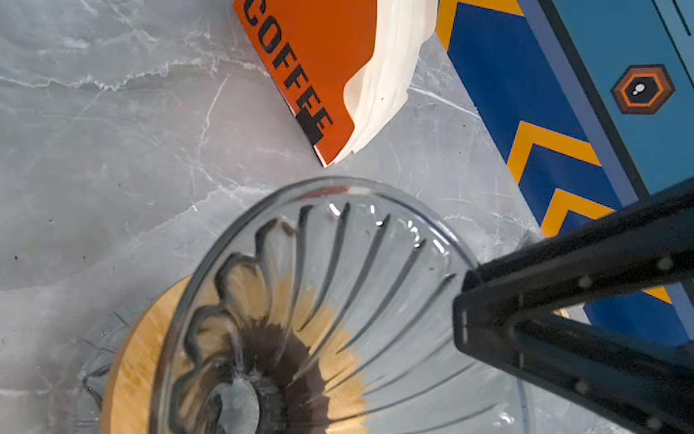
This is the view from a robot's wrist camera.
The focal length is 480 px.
Q1. Am I right that pixel (15, 114) is closer to the camera than pixel (449, 89), or not?
A1. yes

Q2. distance pixel (360, 91) and pixel (601, 124)
A2. It comes to 33.7 cm.

Q3. From where this photo was taken, how far away is pixel (601, 124)?
A3. 54.2 cm, roughly.

Q4. What is the Euclidean distance between pixel (15, 114) and pixel (476, 208)?
A4. Approximately 38.0 cm.

Q5. which is nearer, pixel (360, 91) or pixel (584, 144)
A5. I'd say pixel (360, 91).

Q6. What is the distance between the camera and pixel (476, 208)?
A6. About 47.5 cm from the camera.

Q7. Depth estimate for pixel (227, 188), please.
A7. Pixel (227, 188) sits about 30.0 cm away.

Q8. How far would I have to move to get from pixel (227, 188) to pixel (584, 144) in a straight line?
A8. Best guess: 41.3 cm.

